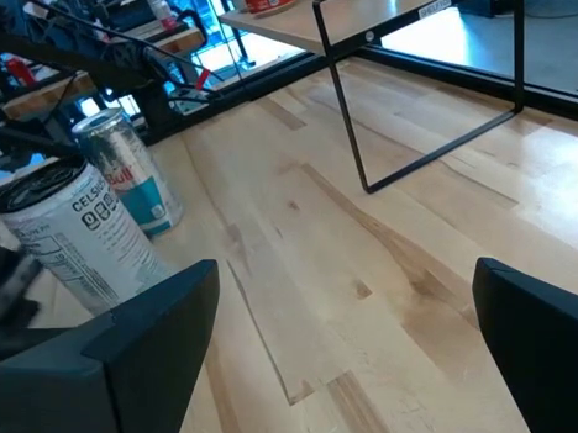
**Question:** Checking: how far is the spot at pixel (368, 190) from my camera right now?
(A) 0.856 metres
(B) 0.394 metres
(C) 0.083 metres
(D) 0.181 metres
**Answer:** (B) 0.394 metres

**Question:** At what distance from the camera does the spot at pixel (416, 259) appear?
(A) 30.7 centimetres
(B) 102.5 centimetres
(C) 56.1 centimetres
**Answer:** (A) 30.7 centimetres

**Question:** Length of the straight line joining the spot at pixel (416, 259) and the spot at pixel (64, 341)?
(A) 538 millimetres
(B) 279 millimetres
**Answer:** (B) 279 millimetres

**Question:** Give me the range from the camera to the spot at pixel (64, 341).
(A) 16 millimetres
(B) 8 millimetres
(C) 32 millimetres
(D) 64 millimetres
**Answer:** (D) 64 millimetres

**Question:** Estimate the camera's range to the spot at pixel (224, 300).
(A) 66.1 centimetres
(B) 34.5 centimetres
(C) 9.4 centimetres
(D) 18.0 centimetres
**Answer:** (B) 34.5 centimetres

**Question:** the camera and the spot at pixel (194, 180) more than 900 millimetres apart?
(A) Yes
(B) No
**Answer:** (B) No

